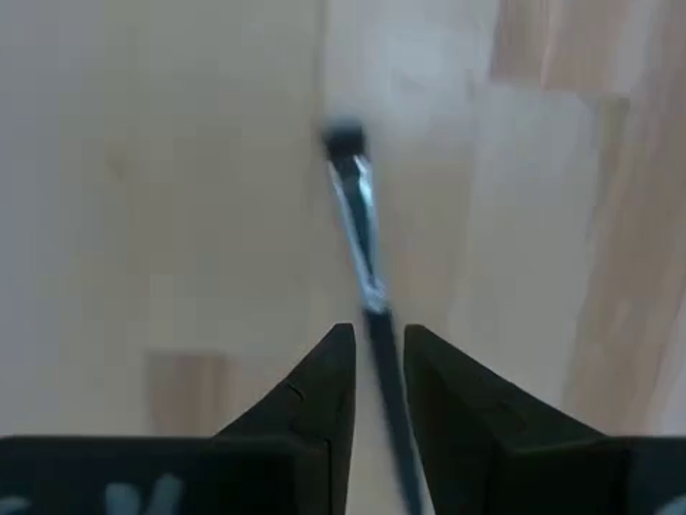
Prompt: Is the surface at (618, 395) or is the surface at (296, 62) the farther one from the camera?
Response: the surface at (618, 395)

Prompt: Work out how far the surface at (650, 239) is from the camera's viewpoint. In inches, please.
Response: 5.7 in

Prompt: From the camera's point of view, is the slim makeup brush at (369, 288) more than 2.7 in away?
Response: yes

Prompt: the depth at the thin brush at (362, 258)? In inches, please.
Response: 5.2 in

